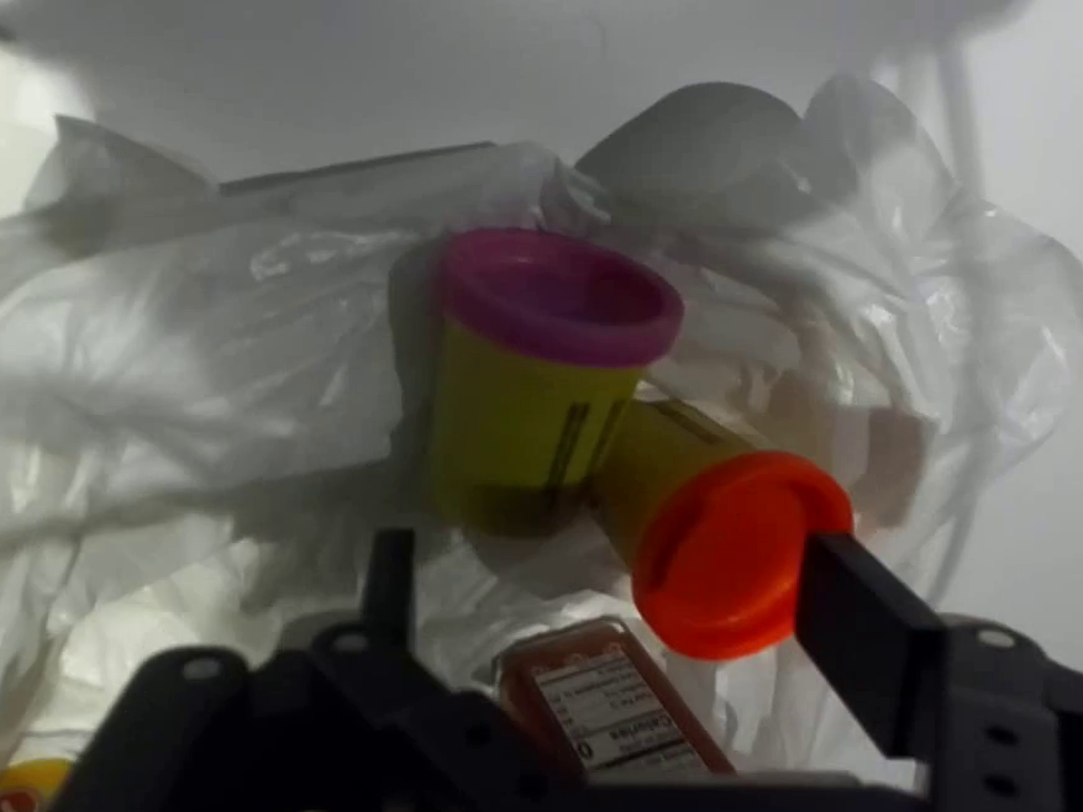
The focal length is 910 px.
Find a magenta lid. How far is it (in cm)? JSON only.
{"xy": [536, 288], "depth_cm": 18.8}
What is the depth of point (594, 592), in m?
0.253
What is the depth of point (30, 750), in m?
0.225
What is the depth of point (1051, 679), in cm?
11.8
